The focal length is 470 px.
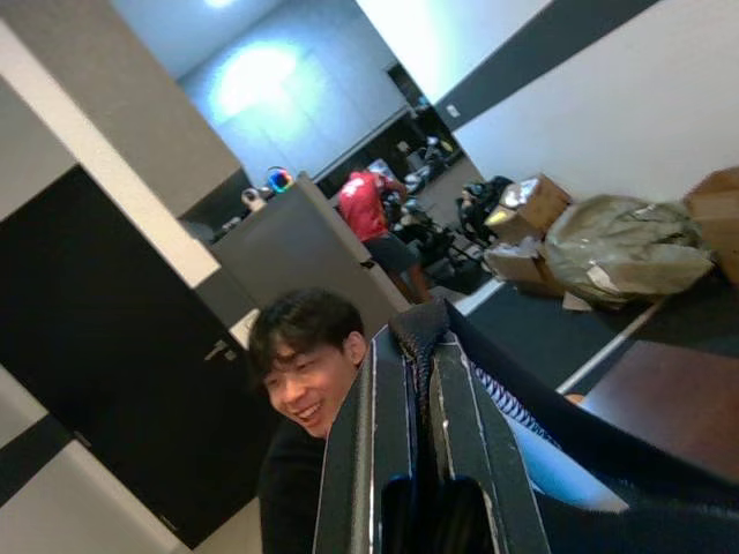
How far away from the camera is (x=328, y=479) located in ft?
0.226

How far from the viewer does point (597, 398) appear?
2.408ft

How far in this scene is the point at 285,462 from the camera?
0.858 meters

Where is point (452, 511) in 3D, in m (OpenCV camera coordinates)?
(0.011, 0.034, 0.067)

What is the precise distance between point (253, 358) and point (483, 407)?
695 millimetres

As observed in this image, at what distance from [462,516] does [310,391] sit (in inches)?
26.75

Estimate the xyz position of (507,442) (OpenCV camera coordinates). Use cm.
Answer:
(2.1, 2.6, 7.3)

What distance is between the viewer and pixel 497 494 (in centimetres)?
6.4

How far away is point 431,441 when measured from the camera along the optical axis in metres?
0.075

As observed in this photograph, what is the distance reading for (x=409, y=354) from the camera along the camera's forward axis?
0.093 metres

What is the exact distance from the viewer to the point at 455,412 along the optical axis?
0.250ft

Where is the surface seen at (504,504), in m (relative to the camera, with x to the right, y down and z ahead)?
(0.018, 0.031, 0.062)

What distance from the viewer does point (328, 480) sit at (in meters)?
0.069

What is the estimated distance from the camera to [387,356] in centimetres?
9.2

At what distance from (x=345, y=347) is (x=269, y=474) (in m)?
0.310

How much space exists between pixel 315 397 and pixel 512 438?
2.236 ft
